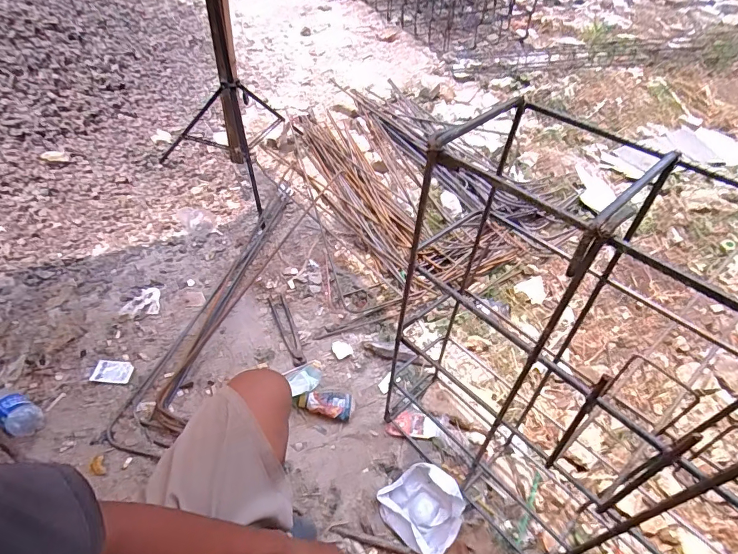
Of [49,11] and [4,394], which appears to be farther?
[49,11]

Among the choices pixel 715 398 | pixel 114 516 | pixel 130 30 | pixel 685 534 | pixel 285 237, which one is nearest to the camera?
pixel 114 516

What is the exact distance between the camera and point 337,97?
1961 mm

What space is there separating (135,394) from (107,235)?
594 mm

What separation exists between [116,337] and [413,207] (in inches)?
40.27

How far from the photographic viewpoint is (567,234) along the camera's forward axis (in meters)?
1.450

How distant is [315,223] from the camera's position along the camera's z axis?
1.450m

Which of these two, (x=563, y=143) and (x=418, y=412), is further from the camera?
(x=563, y=143)

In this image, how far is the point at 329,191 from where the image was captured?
152.4cm

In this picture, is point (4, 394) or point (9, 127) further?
point (9, 127)

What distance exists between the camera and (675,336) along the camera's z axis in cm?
116.8

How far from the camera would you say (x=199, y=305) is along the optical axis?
3.933 ft

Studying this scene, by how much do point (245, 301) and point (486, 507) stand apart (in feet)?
2.671

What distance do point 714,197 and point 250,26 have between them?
2489 mm

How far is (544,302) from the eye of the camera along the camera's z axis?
1261mm

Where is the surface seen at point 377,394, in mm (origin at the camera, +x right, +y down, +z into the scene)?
(23, 309, 1092)

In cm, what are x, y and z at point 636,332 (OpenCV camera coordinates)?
(77.2, 16.0, 119.4)

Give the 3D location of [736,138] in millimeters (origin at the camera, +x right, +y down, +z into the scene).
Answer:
(1677, -630, 1890)

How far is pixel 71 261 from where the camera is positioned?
124.7 centimetres

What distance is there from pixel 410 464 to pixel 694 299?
3.311 feet

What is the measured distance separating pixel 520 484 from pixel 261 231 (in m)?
1.050

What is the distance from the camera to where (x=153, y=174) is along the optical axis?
60.48 inches

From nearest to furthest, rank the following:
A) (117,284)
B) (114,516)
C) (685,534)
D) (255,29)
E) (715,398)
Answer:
(114,516) → (685,534) → (715,398) → (117,284) → (255,29)
